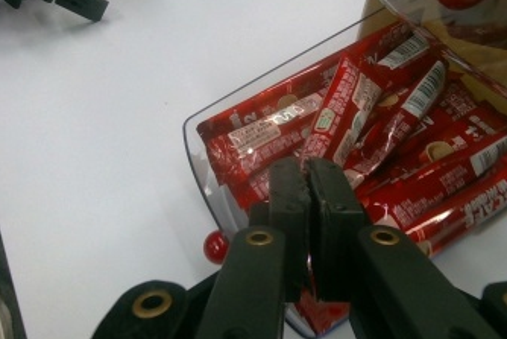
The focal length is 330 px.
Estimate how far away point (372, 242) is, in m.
0.069
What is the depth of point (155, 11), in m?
0.335
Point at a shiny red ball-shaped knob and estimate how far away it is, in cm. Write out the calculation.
Pixel: (216, 242)
Opposite edges: (211, 260), (220, 231)
Span in the image = √((220 - 211)² + (260 - 231)²) = 30 px
Real span ≈ 1.5 cm
Depth = focal length · real span / span in the image = 330 · 1.5 / 30 = 16.5 cm
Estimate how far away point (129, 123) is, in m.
0.251
